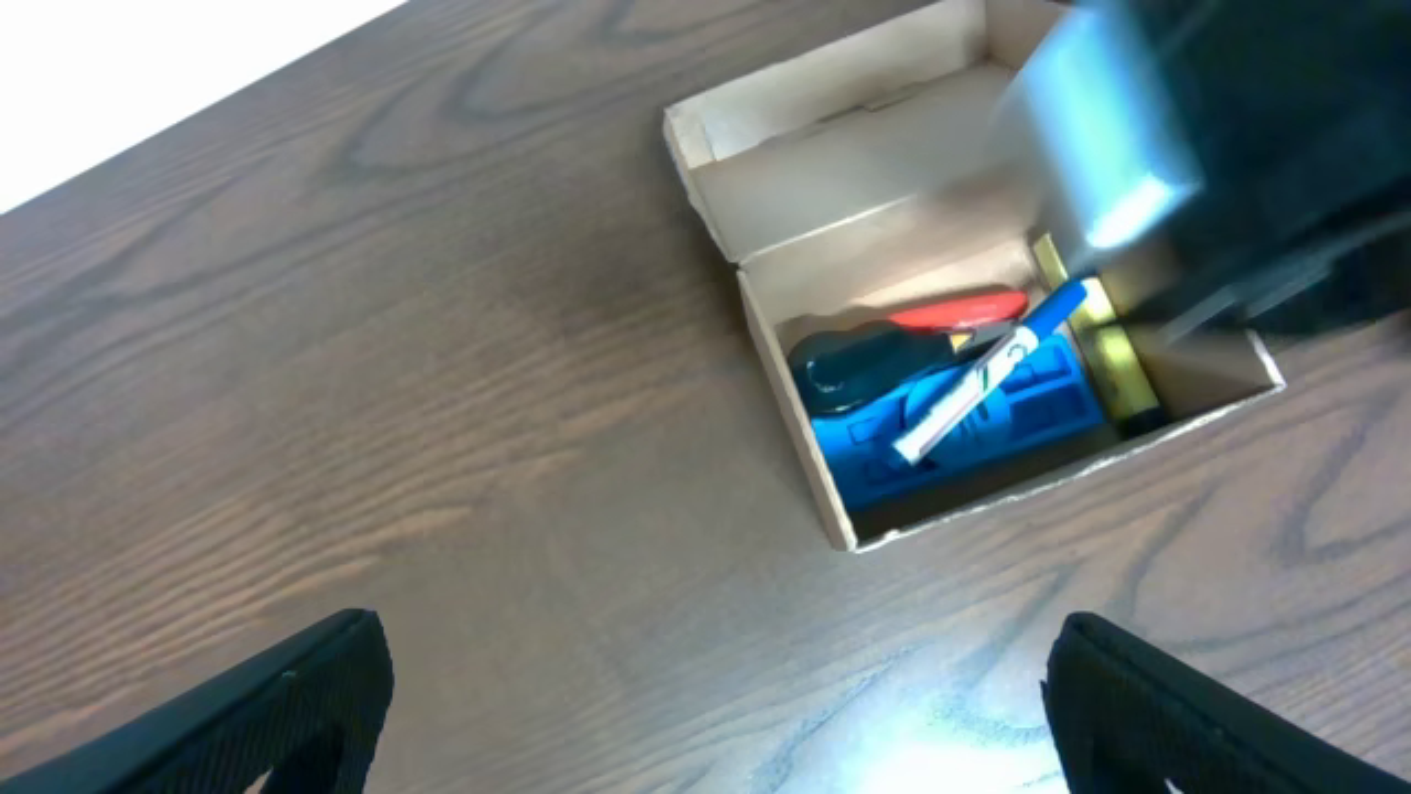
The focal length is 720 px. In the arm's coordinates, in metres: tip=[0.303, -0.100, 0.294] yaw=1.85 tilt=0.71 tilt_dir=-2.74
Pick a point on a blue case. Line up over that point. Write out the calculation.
Blue case: at (1041, 409)
Going straight down, the gripper lands at: (761, 597)
Error right in the picture ≈ 0.147 m
Error up in the picture ≈ 0.097 m
Picture right, in the arm's axes = (cos(yaw), sin(yaw)) = (cos(1.85), sin(1.85)) = (-0.276, 0.961)
Picture up, in the arm's axes = (-sin(yaw), cos(yaw)) = (-0.961, -0.276)
Move = error right × picture right + error up × picture up = 0.147 × (-0.276, 0.961) + 0.097 × (-0.961, -0.276) = (-0.134, 0.114) m
Target = tip + move = (0.303, -0.100) + (-0.134, 0.114) = (0.169, 0.014) m
Length of the move = √((-0.134)² + 0.114²) = 0.176 m
Lined up to begin with (within 0.02 m)? 0.176 ≥ 0.02, so no
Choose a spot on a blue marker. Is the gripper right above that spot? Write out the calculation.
Blue marker: at (986, 373)
Going straight down, the gripper lands at: (761, 597)
Error right in the picture ≈ 0.114 m
Error up in the picture ≈ 0.110 m
Picture right, in the arm's axes = (cos(yaw), sin(yaw)) = (cos(1.85), sin(1.85)) = (-0.276, 0.961)
Picture up, in the arm's axes = (-sin(yaw), cos(yaw)) = (-0.961, -0.276)
Move = error right × picture right + error up × picture up = 0.114 × (-0.276, 0.961) + 0.110 × (-0.961, -0.276) = (-0.137, 0.079) m
Target = tip + move = (0.303, -0.100) + (-0.137, 0.079) = (0.166, -0.021) m
Length of the move = √((-0.137)² + 0.079²) = 0.158 m
Lined up (within 0.02 m)? 0.158 ≥ 0.02, so no
